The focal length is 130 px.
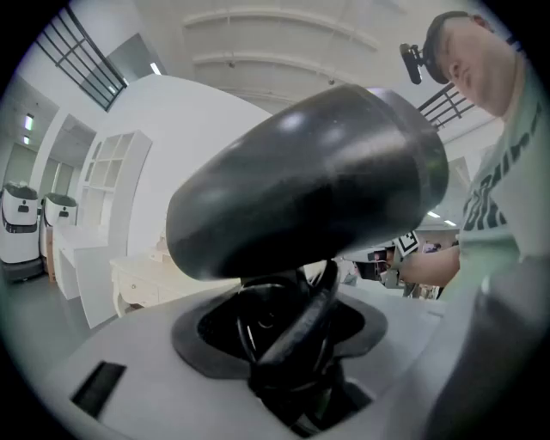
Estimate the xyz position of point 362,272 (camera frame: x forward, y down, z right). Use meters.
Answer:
(0.288, 0.140, 0.223)

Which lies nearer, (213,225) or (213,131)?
(213,225)

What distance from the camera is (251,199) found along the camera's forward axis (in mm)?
63

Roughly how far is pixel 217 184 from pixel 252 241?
0.121 feet

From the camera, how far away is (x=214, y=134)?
1101 millimetres

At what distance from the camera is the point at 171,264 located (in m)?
0.845

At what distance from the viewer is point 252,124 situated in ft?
3.773

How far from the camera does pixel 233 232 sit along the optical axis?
0.225 ft

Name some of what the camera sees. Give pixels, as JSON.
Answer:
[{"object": "barrel", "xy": [309, 181]}]

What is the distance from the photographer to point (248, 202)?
0.208ft

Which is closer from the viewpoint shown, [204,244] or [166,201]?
[204,244]

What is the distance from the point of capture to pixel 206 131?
3.588 feet

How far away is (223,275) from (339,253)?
0.078 metres

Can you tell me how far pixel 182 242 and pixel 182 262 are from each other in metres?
0.018

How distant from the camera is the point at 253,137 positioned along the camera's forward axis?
0.205 ft

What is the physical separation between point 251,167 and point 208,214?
0.119 ft

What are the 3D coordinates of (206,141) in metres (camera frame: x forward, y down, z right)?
(1.085, -0.776, -0.694)
